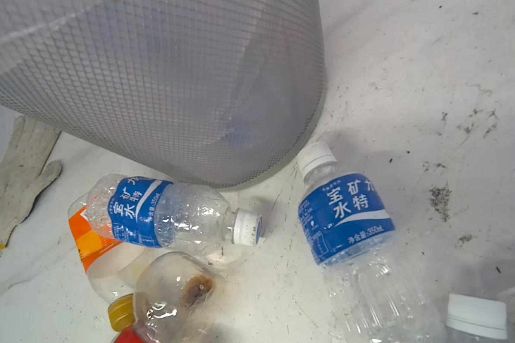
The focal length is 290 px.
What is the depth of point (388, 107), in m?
0.274
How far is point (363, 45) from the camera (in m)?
0.297
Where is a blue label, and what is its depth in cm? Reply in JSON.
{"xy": [341, 211], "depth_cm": 20.6}
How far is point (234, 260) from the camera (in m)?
0.296
